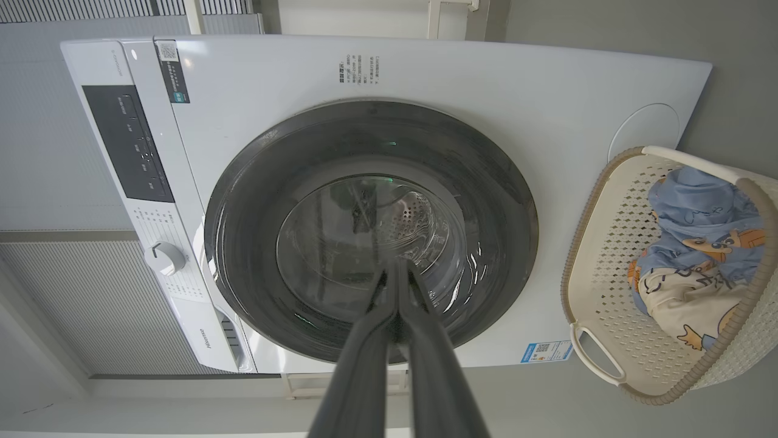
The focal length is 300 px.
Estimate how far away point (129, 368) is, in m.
2.013
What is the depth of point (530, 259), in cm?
43.4
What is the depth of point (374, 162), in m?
0.363
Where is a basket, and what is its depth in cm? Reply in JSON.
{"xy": [598, 243], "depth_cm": 45.2}
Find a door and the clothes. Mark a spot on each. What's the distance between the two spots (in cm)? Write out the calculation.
Door: pixel (242, 243), depth ≈ 40.5 cm
Clothes: pixel (692, 207), depth ≈ 30.6 cm
Difference across the image ≈ 52.0 cm
Depth difference = 40.5 − 30.6 = 9.9 cm
Total distance = √(difference across the image² + depth difference²) = √(52.0² + 9.9²) = 52.9 cm
